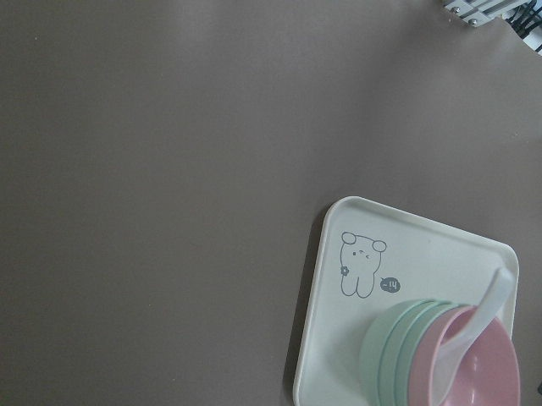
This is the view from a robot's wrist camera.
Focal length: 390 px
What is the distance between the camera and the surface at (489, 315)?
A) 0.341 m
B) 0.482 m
A
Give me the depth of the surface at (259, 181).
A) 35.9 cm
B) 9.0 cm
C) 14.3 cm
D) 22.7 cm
A
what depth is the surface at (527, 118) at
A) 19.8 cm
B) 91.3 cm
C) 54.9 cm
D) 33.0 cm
C
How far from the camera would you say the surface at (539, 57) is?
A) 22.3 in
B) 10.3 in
A
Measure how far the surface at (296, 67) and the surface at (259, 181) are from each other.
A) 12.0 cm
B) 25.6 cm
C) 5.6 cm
A
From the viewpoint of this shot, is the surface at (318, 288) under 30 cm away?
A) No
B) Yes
A
